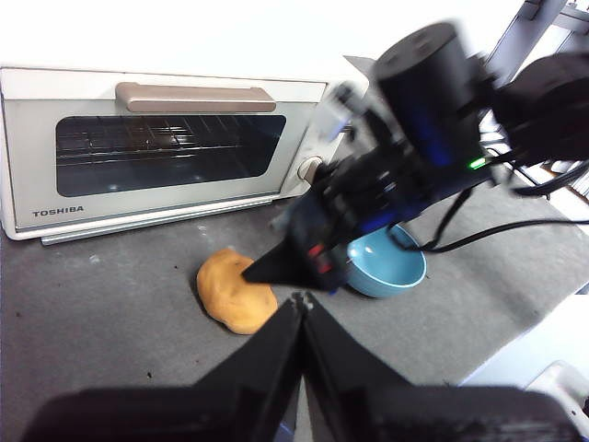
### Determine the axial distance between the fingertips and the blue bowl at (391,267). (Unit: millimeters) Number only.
382

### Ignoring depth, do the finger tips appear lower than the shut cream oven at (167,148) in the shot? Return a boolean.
true

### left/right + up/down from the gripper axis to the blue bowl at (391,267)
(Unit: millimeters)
116 to the right and 175 down

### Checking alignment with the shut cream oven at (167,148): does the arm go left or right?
left

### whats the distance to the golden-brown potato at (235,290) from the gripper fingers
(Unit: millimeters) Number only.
282

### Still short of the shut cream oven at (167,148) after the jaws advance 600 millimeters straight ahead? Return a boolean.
false

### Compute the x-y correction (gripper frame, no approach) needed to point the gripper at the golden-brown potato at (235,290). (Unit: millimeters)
64 to the left and 129 down

